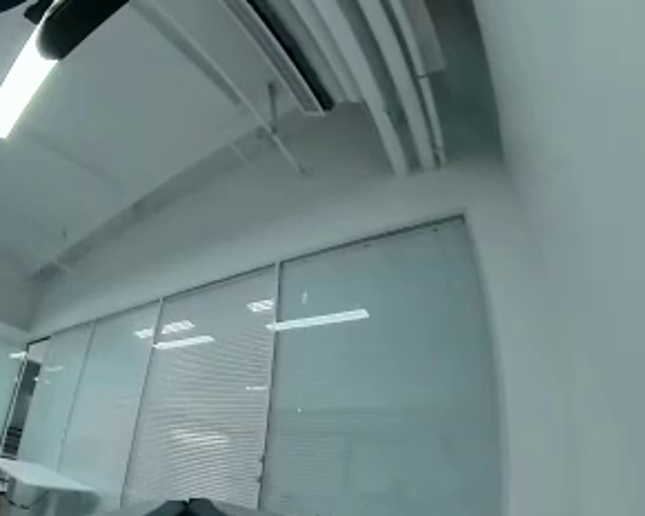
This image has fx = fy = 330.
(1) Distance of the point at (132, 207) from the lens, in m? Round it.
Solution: 3.2 m
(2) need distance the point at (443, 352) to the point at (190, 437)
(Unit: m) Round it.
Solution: 1.5 m
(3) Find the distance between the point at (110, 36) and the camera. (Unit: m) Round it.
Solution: 1.8 m
